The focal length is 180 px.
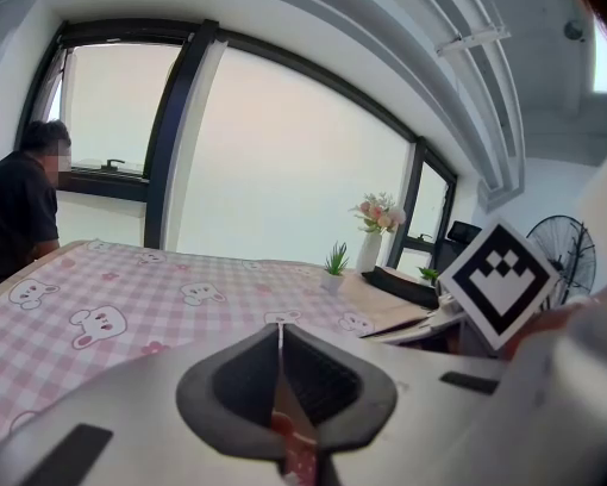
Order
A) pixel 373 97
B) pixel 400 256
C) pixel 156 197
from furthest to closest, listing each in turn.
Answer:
pixel 400 256 → pixel 373 97 → pixel 156 197

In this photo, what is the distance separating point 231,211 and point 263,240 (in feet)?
0.79

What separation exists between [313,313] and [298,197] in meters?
0.77

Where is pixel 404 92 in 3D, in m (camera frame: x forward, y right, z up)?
(0.826, 0.634, 0.889)

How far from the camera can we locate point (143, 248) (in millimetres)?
403

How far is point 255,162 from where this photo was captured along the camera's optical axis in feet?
2.81

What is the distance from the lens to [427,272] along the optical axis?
2.425 feet

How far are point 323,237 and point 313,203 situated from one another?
23.9cm

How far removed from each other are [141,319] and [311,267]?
21.27 inches

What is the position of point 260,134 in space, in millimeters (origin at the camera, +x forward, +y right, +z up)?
(823, -215, 569)

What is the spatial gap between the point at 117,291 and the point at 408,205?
1728mm

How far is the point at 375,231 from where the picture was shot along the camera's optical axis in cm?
64.6

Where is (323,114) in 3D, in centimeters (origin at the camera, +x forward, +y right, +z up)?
(94.3, 13.5, 76.7)

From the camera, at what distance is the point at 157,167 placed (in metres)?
0.57

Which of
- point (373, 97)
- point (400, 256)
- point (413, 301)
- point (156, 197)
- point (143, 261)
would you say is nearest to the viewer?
point (143, 261)

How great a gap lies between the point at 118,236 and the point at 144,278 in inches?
24.85

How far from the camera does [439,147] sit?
4.324 feet

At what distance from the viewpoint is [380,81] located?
0.80m

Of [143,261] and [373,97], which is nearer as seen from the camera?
[143,261]

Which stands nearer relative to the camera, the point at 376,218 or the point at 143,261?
the point at 143,261

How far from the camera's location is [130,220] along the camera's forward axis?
1.980 feet

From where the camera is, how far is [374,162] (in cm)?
121.1

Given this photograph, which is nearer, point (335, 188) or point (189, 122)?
point (189, 122)
